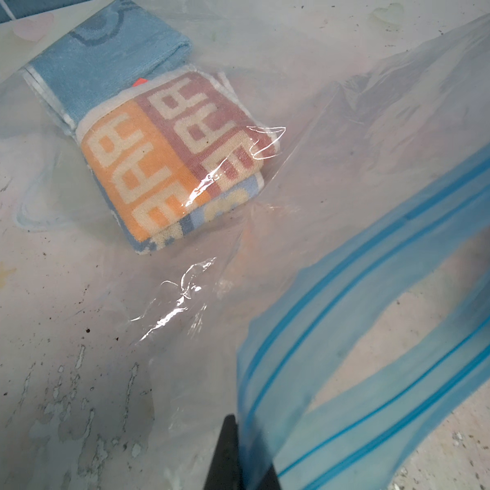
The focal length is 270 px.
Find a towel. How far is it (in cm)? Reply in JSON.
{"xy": [122, 46], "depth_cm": 25.4}
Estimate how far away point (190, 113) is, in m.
0.198
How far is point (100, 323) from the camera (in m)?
0.213
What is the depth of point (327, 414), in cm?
18.4
